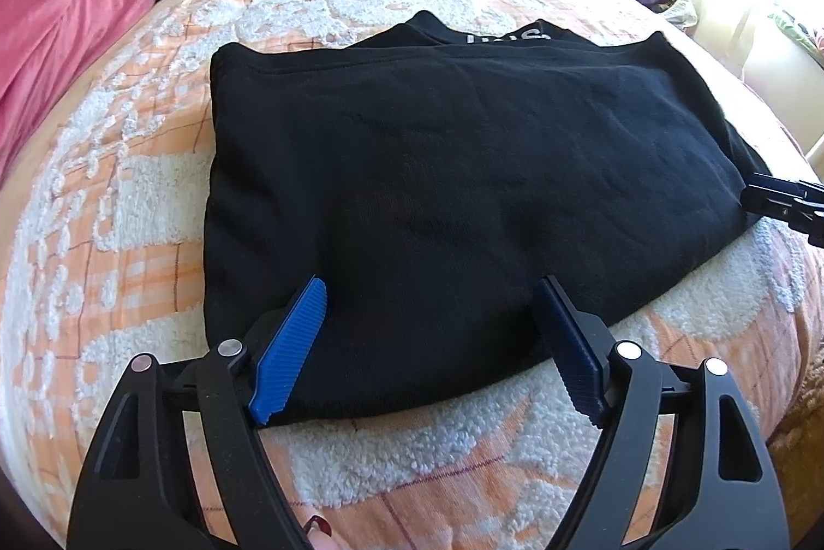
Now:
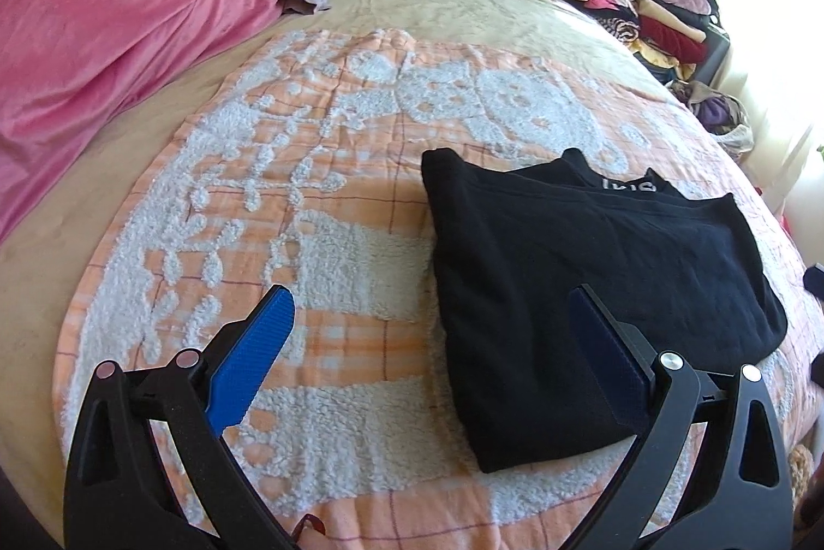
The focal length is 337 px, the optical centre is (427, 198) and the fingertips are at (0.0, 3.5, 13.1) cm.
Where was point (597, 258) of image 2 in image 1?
[436, 113]
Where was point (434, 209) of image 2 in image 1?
[214, 108]
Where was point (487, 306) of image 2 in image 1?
[251, 204]
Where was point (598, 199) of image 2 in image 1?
[454, 52]
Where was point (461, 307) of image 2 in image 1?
[218, 212]
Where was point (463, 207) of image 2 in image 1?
[237, 99]
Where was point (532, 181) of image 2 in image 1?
[353, 50]
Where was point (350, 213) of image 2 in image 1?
[162, 147]
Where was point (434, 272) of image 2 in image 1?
[214, 176]
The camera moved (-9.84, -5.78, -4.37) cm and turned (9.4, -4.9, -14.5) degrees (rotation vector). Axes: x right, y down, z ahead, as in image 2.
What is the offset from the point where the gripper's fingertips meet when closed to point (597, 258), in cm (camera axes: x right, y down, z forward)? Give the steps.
Same point in image 1: (436, 113)
Lens distortion: too large to triangulate
Estimated depth: about 22.2 cm
Right of the camera: about 12.4 cm
Down from the camera: about 4.4 cm
From the fingertips = (right, down, depth) - fingertips = (12.4, 4.4, 22.2) - (0.0, 3.5, 13.1) = (12.4, 0.9, 9.1) cm
Between the fingers? no
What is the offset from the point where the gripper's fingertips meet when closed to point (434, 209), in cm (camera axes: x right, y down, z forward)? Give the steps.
Same point in image 1: (214, 108)
Lens distortion: too large to triangulate
Estimated depth: about 22.2 cm
Right of the camera = (x - centre x) * depth / focal length = (434 - 427) * 22.2 / 337 = 0.5 cm
Down from the camera = (y - centre y) * depth / focal length = (209 - 198) * 22.2 / 337 = 0.7 cm
From the fingertips = (right, down, depth) - fingertips = (0.5, 0.7, 22.2) - (0.0, 3.5, 13.1) = (0.5, -2.8, 9.1) cm
Between the fingers? no
